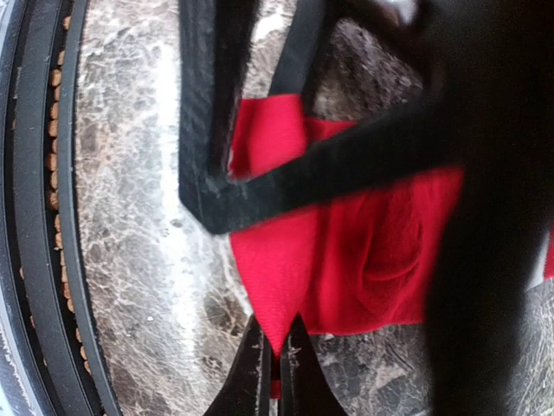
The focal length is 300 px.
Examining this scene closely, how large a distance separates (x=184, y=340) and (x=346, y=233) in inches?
2.97

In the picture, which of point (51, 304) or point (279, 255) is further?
point (51, 304)

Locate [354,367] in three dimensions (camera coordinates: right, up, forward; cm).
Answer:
(3.6, -6.7, 11.0)

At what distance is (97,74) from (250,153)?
0.082 m

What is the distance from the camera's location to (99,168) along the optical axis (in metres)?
0.105

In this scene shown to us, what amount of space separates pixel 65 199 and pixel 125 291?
4.7cm

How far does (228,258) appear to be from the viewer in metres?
0.107

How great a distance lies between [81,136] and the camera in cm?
10.4

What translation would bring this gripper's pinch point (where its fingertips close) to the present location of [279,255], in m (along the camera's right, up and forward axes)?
(0.002, 0.017, 0.000)

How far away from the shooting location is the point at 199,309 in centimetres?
10.8

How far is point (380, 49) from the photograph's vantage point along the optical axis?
0.104 metres

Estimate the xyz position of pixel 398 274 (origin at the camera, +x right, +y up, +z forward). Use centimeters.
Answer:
(4.9, -2.5, 10.2)

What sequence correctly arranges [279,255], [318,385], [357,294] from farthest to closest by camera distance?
[357,294] > [279,255] > [318,385]

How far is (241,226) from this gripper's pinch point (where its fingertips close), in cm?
3.1

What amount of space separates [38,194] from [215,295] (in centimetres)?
9.1

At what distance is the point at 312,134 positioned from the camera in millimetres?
101

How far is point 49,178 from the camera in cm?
10.9

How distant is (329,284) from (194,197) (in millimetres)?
59

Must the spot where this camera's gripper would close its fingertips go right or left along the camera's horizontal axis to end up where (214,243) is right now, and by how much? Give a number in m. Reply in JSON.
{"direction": "left", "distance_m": 0.021}

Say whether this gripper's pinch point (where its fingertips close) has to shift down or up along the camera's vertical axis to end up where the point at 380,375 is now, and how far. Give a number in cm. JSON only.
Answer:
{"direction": "down", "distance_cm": 4.3}

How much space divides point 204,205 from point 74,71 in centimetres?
9.8

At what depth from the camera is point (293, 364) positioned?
2.03 inches

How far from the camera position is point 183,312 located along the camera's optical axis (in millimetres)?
108

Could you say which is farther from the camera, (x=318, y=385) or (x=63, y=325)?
(x=63, y=325)

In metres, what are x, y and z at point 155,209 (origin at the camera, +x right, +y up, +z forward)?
(-0.042, 0.000, 0.106)

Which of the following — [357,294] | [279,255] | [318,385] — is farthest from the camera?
[357,294]
